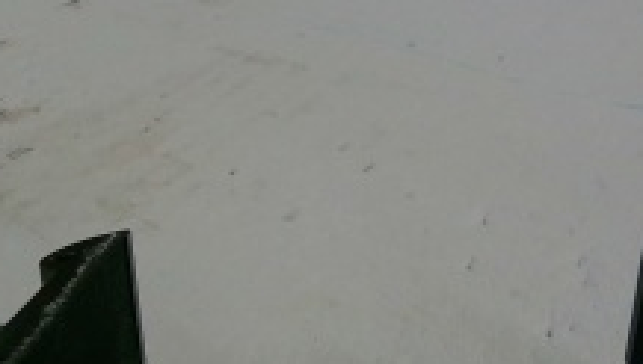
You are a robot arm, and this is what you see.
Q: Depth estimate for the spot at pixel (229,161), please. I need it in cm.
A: 21.9 cm
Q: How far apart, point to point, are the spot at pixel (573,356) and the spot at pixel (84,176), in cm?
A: 16.2 cm
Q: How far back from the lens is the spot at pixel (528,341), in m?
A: 0.149 m
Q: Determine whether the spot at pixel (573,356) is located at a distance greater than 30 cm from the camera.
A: nope
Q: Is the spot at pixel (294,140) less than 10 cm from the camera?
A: nope
